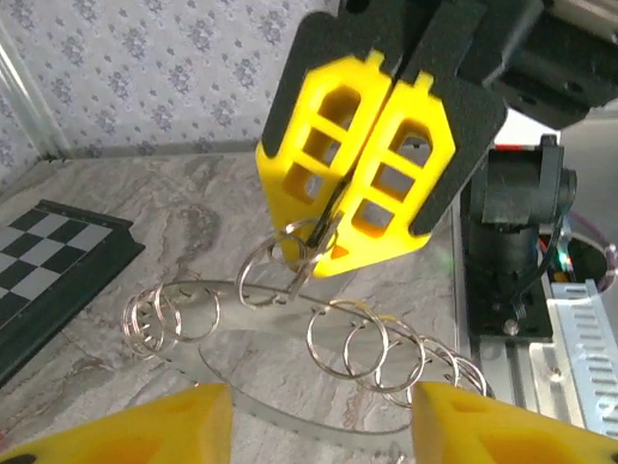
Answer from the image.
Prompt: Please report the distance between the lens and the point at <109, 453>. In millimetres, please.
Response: 72 mm

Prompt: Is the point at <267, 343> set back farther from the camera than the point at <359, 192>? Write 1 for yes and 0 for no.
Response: 1

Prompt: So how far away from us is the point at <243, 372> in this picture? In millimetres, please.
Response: 431 mm

